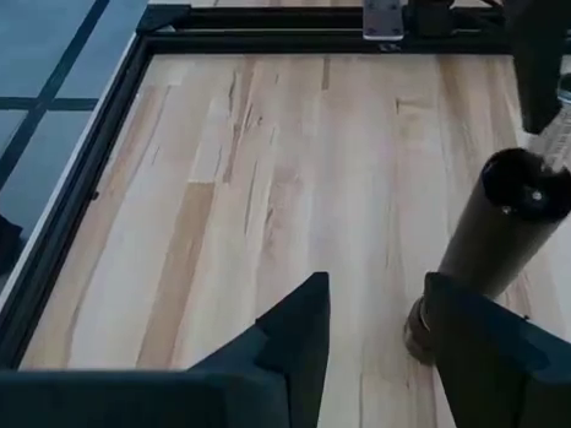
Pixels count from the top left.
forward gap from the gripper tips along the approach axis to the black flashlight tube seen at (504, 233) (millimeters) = 64
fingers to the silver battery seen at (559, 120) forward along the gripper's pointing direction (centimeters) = 5.4
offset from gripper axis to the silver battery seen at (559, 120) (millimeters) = 69 to the right and 41 up
